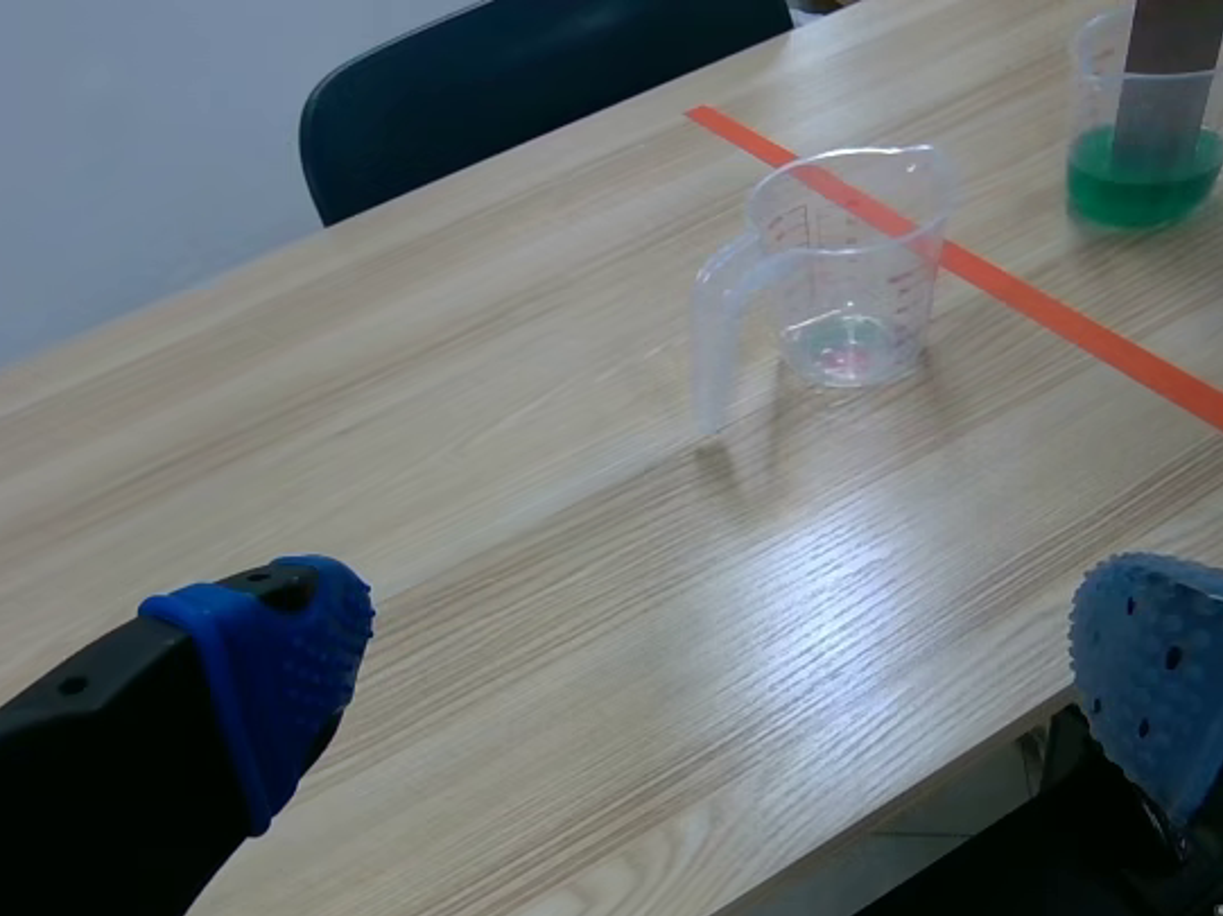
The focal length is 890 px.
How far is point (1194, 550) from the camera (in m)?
0.345
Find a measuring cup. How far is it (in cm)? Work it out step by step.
Pixel: (848, 288)
Endpoints: (786, 166), (850, 386)
Span in the image = sqrt((850 - 786)**2 + (386 - 166)**2) = 229 px
Actual span ~ 11.0 cm
Distance from the camera = focal length * actual span / span in the image = 890 * 11.0 / 229 = 42.8 cm
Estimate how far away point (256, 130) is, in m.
0.929
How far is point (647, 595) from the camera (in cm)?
38.2
